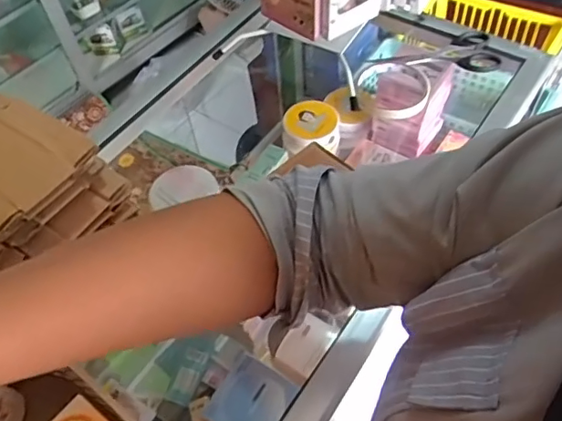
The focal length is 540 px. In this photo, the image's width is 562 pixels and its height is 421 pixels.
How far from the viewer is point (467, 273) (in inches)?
11.68

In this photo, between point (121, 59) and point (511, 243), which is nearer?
point (511, 243)

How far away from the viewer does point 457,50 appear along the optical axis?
641 mm

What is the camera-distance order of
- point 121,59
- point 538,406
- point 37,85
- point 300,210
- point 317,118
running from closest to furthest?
point 538,406, point 300,210, point 317,118, point 37,85, point 121,59

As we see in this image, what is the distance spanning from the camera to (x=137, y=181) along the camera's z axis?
184.2 centimetres

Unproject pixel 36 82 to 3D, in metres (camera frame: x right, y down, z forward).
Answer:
(-0.850, -0.445, 1.877)

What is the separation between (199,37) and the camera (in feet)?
7.242

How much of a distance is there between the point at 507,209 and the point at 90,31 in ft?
6.513

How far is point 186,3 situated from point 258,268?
196.1cm

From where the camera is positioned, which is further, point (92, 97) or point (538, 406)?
point (92, 97)

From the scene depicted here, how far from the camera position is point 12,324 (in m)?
0.263

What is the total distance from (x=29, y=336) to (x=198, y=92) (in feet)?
5.833

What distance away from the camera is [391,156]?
801 millimetres

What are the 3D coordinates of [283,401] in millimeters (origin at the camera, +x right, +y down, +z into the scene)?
(2, 191, 540)

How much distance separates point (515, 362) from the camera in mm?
265

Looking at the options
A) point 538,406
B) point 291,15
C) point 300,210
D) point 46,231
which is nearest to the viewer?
point 538,406

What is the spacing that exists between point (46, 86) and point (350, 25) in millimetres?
1641

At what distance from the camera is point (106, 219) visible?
18.29 inches

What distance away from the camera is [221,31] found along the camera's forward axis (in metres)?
2.207

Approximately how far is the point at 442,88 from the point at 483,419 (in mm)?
550

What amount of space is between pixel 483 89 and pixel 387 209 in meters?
0.649

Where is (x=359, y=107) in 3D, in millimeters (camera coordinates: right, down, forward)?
(89, -116, 608)

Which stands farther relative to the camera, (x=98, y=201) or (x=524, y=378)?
(x=98, y=201)
